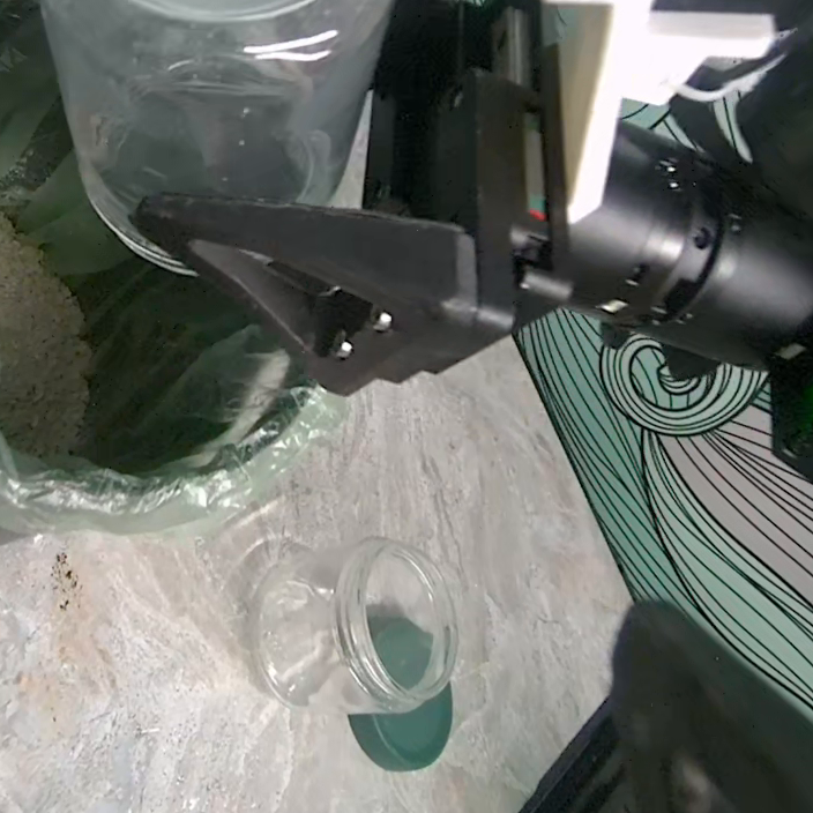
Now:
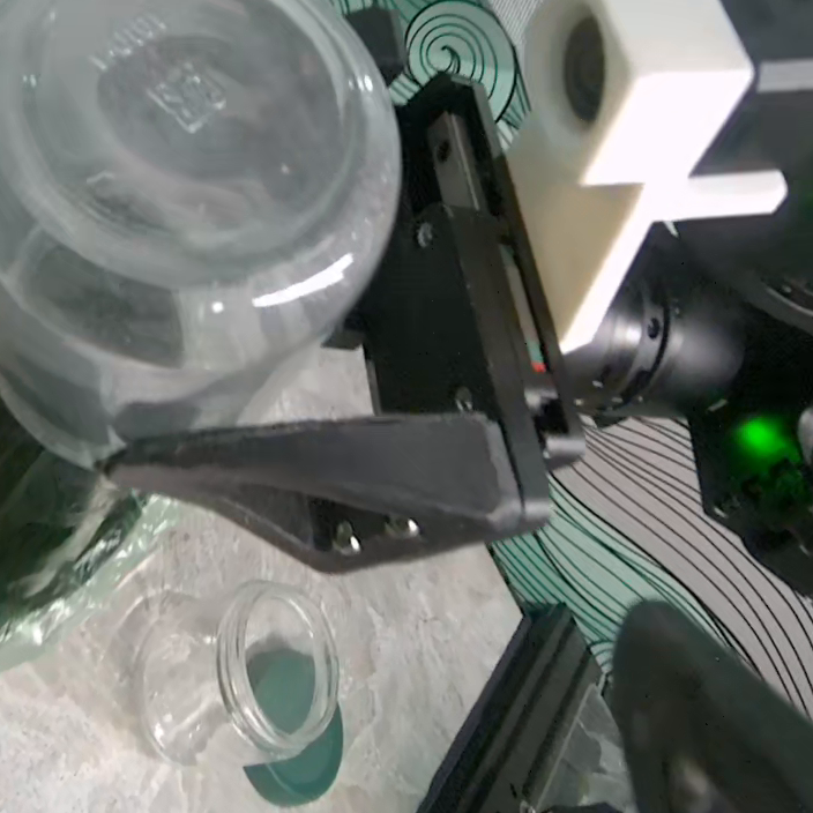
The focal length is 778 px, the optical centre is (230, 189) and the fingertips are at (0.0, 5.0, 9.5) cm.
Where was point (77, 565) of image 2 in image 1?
[239, 446]
